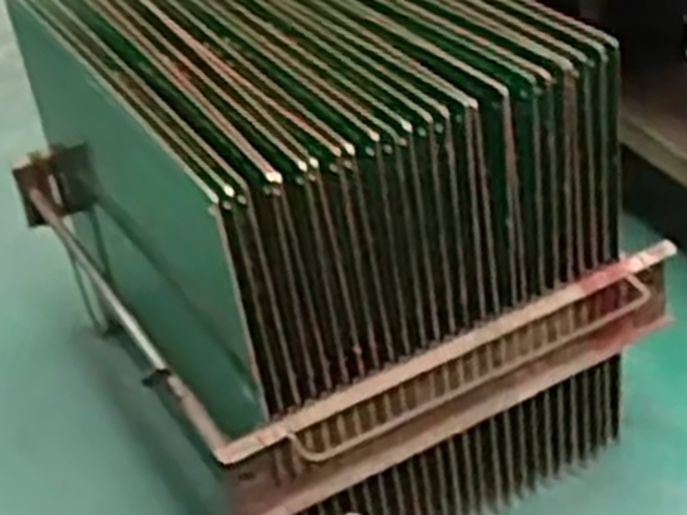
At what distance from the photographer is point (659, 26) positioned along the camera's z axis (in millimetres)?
1328

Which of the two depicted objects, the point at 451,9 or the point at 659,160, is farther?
the point at 659,160

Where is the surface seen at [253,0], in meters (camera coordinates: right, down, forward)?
(-0.075, -0.214, 0.987)

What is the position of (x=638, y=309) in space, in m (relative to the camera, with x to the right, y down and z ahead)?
(0.231, 0.041, 0.936)

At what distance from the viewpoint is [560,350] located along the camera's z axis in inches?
36.34

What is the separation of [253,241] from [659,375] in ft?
1.649

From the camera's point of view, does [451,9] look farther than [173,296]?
No

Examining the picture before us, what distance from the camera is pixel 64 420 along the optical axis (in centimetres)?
116.5

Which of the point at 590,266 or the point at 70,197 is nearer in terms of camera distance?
the point at 590,266

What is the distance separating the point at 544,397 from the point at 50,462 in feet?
1.509

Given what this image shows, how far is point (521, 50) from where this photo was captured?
2.743 feet

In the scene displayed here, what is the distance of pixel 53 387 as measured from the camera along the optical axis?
1199 mm

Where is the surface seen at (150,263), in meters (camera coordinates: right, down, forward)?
(-0.180, 0.005, 1.110)

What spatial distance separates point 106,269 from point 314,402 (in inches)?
16.18

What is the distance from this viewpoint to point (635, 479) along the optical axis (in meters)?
1.037

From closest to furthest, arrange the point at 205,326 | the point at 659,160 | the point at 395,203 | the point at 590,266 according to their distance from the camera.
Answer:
the point at 395,203, the point at 590,266, the point at 205,326, the point at 659,160

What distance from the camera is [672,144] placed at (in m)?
1.175

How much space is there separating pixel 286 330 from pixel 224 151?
0.133 metres

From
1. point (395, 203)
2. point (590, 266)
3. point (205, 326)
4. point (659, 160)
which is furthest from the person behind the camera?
point (659, 160)

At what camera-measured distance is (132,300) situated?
1.141 m

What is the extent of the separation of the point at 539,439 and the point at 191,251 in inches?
13.34

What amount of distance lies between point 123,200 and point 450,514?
427 millimetres

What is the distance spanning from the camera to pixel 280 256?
0.792m
